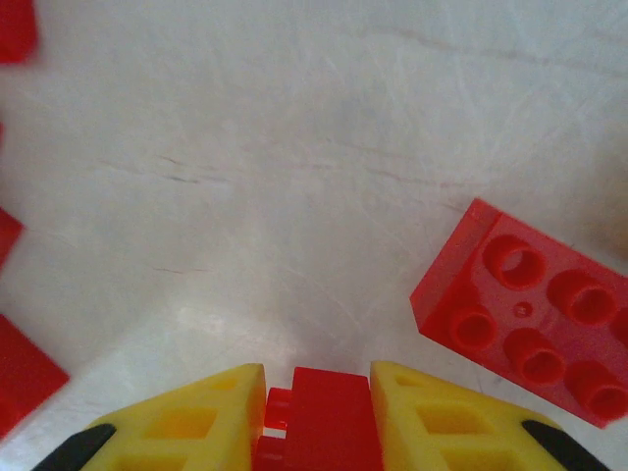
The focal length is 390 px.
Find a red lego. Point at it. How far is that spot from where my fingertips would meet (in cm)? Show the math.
Where the fingertips would meet: pixel (315, 382), depth: about 9.3 cm
Red lego: pixel (506, 296), depth: about 8.1 cm
Forward = object depth - fingertip depth = 8.1 - 9.3 = -1.2 cm
Right of the fingertips: about 4.0 cm
Down from the fingertips: about -2.2 cm
Total distance = sqrt(forward^2 + right^2 + down^2) = sqrt((-1.2)^2 + 4.0^2 + (-2.2)^2) = 4.7 cm
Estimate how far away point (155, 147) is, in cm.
10.2
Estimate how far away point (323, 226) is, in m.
0.10
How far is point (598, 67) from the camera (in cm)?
8.5
